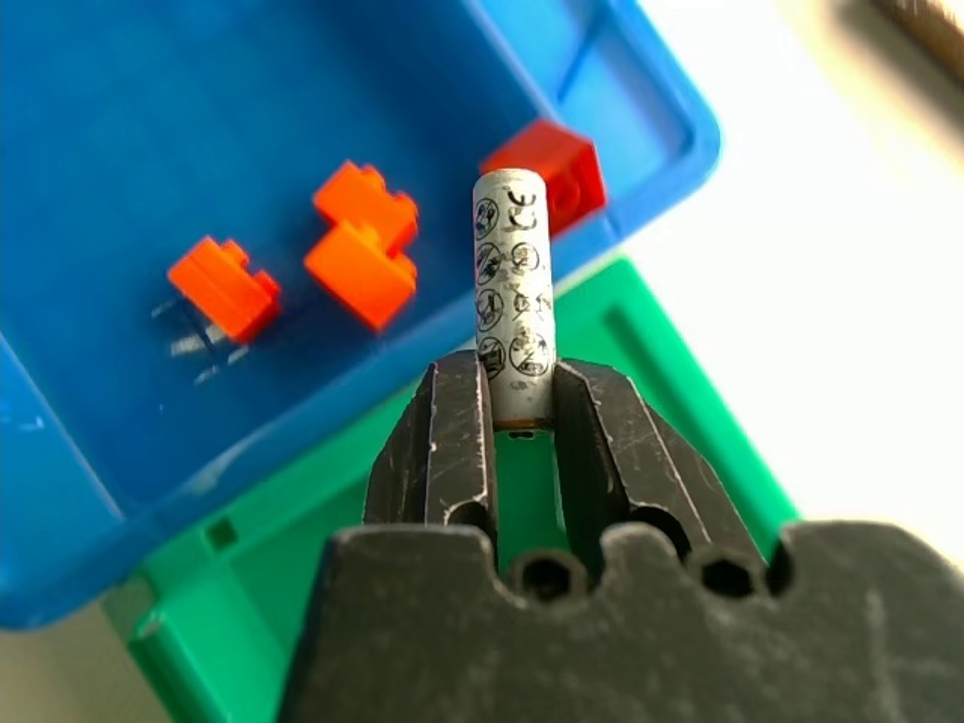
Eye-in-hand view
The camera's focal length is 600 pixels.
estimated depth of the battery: 11 centimeters
